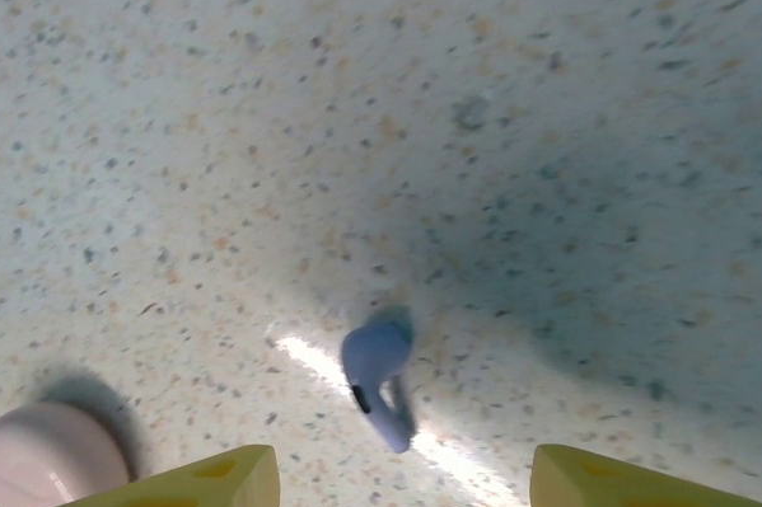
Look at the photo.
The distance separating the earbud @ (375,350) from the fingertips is 0.032 m.
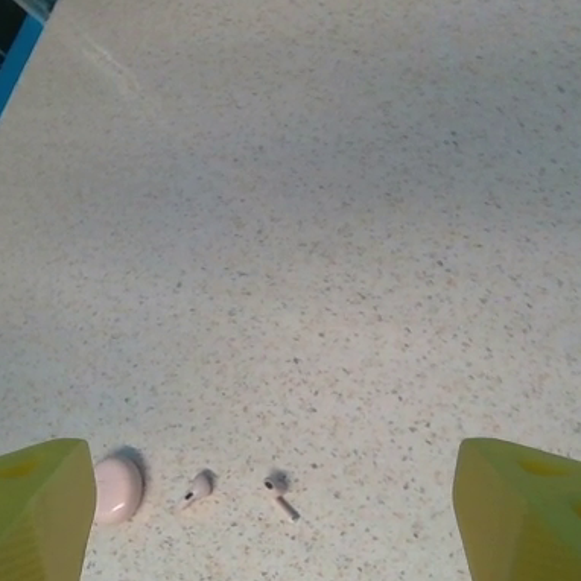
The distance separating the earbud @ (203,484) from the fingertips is 0.356 m.
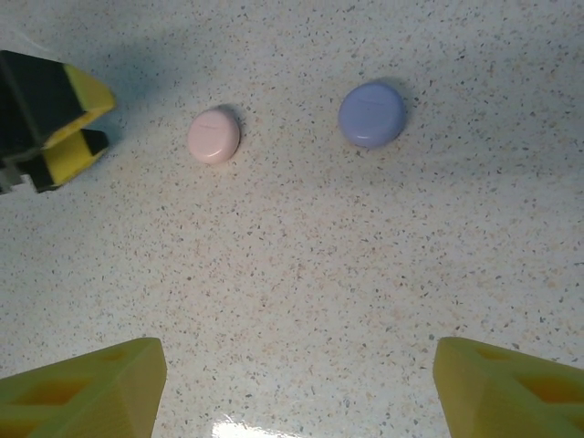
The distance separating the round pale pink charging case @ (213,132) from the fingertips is 0.252 m.
